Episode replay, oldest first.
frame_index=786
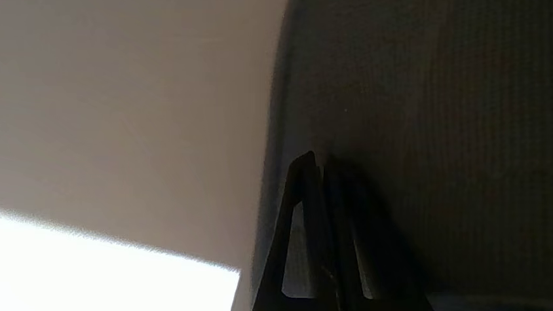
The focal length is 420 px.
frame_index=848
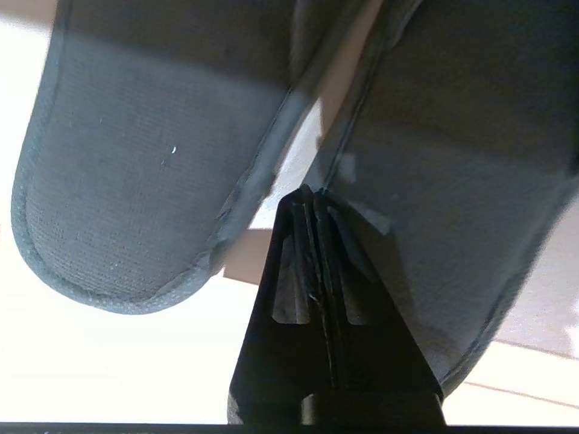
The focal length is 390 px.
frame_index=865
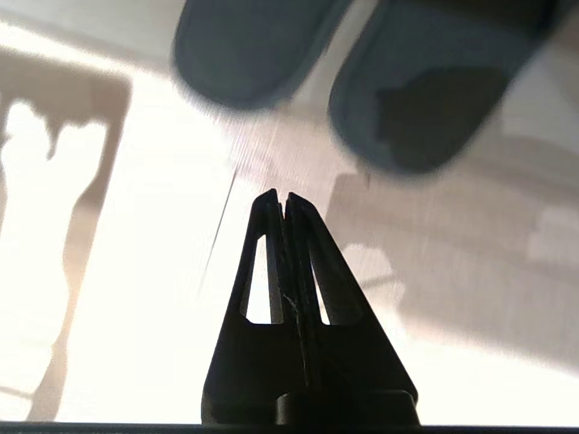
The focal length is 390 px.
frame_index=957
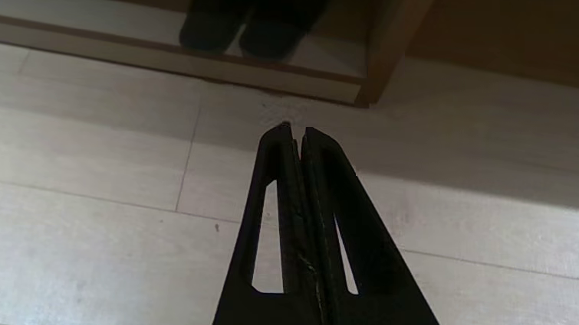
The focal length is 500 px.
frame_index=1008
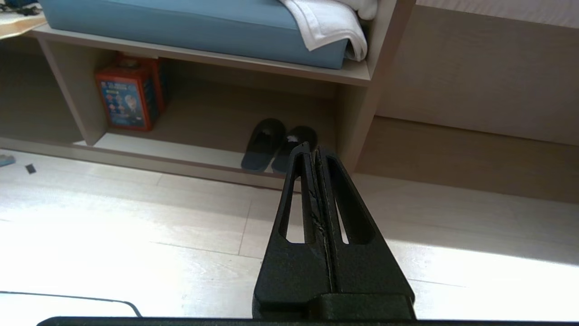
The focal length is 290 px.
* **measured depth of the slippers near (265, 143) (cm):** 100
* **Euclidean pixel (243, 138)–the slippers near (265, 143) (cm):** 9
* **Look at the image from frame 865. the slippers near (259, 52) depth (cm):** 23
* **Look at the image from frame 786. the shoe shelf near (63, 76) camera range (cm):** 16
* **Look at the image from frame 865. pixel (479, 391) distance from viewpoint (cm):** 37
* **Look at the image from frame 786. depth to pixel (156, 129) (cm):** 15
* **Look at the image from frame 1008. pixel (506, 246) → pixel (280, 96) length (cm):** 98
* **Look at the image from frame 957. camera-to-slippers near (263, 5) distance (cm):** 84
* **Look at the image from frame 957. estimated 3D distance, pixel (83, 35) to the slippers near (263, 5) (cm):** 31
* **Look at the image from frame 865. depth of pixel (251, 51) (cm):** 23
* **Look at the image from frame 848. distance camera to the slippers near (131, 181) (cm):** 13
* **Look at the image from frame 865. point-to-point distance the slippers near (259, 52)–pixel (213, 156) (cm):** 11
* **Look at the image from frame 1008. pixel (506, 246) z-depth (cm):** 93
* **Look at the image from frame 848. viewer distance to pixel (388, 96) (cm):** 13
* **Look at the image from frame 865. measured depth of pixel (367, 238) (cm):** 34
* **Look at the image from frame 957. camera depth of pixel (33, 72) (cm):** 81
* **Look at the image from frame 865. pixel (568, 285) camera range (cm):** 35
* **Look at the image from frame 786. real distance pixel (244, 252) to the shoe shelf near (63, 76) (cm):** 9
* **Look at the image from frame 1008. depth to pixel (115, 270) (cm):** 73
